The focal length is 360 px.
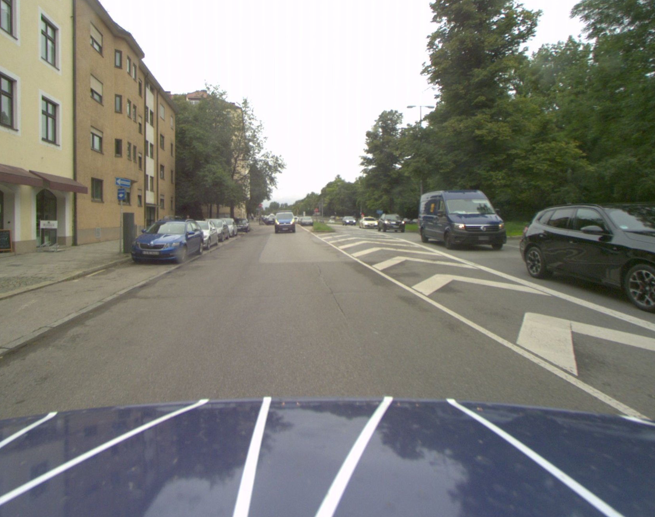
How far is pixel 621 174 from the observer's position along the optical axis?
45.5 metres

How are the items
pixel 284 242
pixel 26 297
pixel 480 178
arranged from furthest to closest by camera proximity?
pixel 480 178 → pixel 284 242 → pixel 26 297

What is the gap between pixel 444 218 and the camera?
1601 cm

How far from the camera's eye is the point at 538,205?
2596 inches

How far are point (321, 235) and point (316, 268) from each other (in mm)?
16587

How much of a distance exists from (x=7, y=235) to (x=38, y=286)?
5.62 meters

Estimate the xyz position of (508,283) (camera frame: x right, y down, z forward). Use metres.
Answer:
(4.02, 0.52, 9.13)

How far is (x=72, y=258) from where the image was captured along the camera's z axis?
11953mm

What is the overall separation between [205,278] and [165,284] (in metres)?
1.14

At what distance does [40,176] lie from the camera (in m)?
12.3

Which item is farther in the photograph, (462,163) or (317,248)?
(462,163)

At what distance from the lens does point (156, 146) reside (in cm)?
2791

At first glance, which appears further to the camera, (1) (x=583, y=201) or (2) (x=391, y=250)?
(1) (x=583, y=201)

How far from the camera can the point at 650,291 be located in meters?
6.17

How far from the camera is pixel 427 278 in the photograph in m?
9.76

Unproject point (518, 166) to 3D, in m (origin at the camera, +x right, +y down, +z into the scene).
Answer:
(12.17, -6.10, 25.26)

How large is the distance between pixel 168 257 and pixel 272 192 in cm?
3345

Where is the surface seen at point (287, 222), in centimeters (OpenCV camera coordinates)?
(-380, -335, 3265)

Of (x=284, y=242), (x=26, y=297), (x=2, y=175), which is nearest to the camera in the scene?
(x=26, y=297)

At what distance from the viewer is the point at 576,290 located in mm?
8593

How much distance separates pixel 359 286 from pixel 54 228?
482 inches

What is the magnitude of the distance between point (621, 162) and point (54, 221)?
53.8 meters

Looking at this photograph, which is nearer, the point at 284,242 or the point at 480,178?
the point at 284,242
